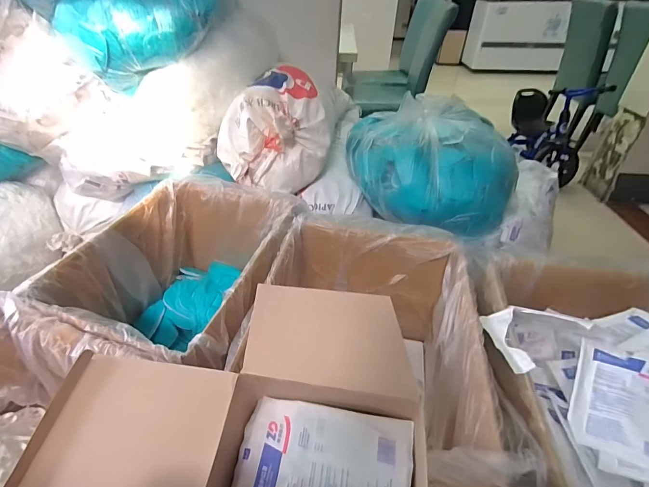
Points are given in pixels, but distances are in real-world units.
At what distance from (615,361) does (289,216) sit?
71.8 centimetres

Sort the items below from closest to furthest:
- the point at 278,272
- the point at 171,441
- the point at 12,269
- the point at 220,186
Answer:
the point at 171,441 → the point at 278,272 → the point at 220,186 → the point at 12,269

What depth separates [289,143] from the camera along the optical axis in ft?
4.209

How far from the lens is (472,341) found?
707 mm

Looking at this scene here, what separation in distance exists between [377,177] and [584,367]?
0.964 m

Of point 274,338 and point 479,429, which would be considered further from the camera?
point 479,429

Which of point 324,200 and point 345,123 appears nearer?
point 324,200

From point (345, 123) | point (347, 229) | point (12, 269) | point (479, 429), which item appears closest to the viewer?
point (479, 429)

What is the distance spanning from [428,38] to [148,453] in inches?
107.39

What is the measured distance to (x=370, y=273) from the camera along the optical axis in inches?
40.06

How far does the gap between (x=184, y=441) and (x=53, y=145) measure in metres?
1.508

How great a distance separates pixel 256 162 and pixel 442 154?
682mm

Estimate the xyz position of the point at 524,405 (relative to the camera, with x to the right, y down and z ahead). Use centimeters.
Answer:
(31.1, 25.4, 60.4)

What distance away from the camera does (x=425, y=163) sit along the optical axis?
4.492 ft

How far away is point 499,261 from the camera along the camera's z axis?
88.5cm

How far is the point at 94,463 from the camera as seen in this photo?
1.111 ft

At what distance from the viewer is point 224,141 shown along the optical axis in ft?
4.406

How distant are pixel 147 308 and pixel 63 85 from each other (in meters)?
0.866

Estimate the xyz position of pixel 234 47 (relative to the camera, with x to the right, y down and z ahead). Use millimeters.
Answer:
(-360, -775, 1416)

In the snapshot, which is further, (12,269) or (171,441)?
(12,269)

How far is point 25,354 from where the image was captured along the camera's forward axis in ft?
2.056

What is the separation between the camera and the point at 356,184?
1516 mm

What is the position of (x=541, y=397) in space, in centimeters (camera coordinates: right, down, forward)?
(35.2, 25.1, 63.2)
